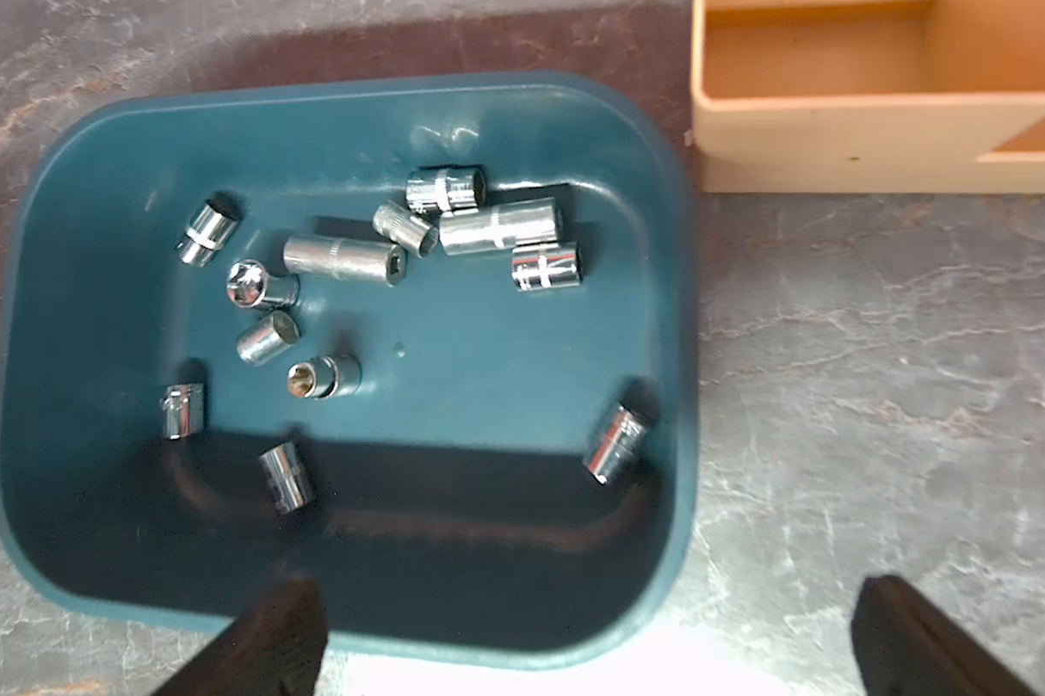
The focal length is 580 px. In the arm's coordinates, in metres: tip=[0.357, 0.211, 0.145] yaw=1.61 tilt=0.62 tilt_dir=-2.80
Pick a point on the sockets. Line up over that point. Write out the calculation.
Sockets: at (345, 259)
Where the gripper would land: (649, 477)
Error right in the picture ≈ -0.123 m
Error up in the picture ≈ 0.078 m
Picture right, in the arm's axes = (cos(yaw), sin(yaw)) = (cos(1.61), sin(1.61)) = (-0.039, 0.999)
Picture up, in the arm's axes = (-sin(yaw), cos(yaw)) = (-0.999, -0.039)
Move = error right * picture right + error up * picture up = -0.123 * (-0.039, 0.999) + 0.078 * (-0.999, -0.039) = (-0.073, -0.126) m
Goal = tip + move = (0.357, 0.211) + (-0.073, -0.126) = (0.284, 0.085) m
Distance to move = sqrt((-0.073)^2 + (-0.126)^2) = 0.146 m
Lined up already (within 0.02 m)? 0.146 >= 0.02, so no
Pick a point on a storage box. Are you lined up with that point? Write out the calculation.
Storage box: at (22, 352)
Where the gripper would land: (649, 477)
Error right in the picture ≈ -0.222 m
Error up in the picture ≈ 0.041 m
Picture right, in the arm's axes = (cos(yaw), sin(yaw)) = (cos(1.61), sin(1.61)) = (-0.039, 0.999)
Picture up, in the arm's axes = (-sin(yaw), cos(yaw)) = (-0.999, -0.039)
Move = error right * picture right + error up * picture up = -0.222 * (-0.039, 0.999) + 0.041 * (-0.999, -0.039) = (-0.032, -0.223) m
Goal = tip + move = (0.357, 0.211) + (-0.032, -0.223) = (0.325, -0.012) m
Distance to move = sqrt((-0.032)^2 + (-0.223)^2) = 0.225 m
Lined up (within 0.02 m)? 0.225 >= 0.02, so no
